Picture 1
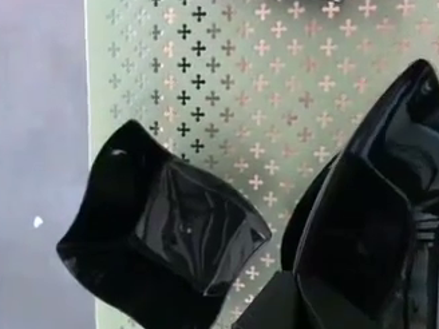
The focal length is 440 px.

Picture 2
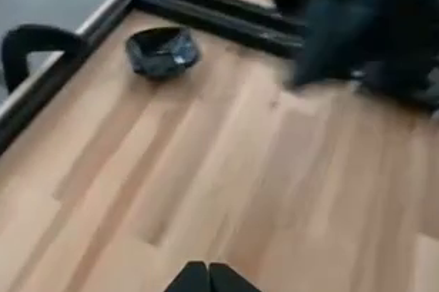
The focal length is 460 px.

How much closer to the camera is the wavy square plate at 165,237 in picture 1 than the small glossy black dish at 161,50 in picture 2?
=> 0.35 m
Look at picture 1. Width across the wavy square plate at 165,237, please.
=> 0.08 m
